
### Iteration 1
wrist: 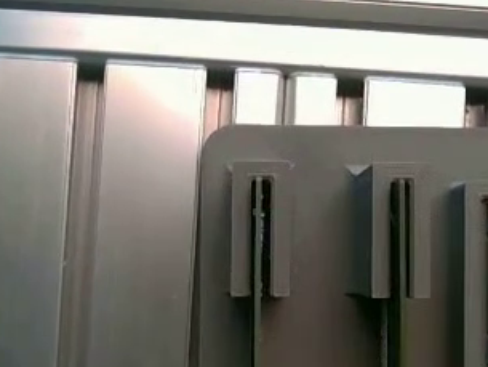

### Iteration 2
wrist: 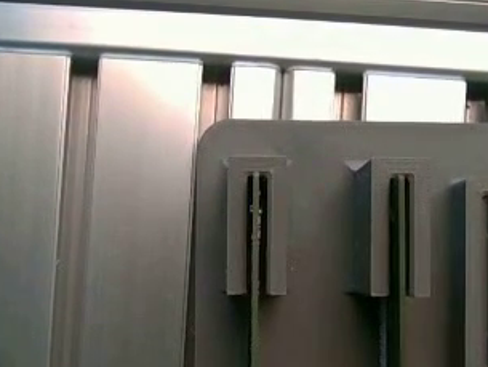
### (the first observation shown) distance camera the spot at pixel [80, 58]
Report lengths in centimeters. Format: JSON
{"value_cm": 19.9}

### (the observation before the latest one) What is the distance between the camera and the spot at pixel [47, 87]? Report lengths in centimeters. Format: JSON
{"value_cm": 19.7}

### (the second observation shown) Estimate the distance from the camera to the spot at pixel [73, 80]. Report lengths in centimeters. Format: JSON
{"value_cm": 19.6}

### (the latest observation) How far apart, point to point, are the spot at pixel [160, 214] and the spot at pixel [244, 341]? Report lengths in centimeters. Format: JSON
{"value_cm": 4.5}

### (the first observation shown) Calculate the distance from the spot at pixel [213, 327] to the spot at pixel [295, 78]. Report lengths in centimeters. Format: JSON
{"value_cm": 8.0}

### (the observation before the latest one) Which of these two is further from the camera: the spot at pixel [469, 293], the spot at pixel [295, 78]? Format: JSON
{"value": "spot at pixel [295, 78]"}

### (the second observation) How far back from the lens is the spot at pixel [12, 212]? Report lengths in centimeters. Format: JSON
{"value_cm": 18.8}

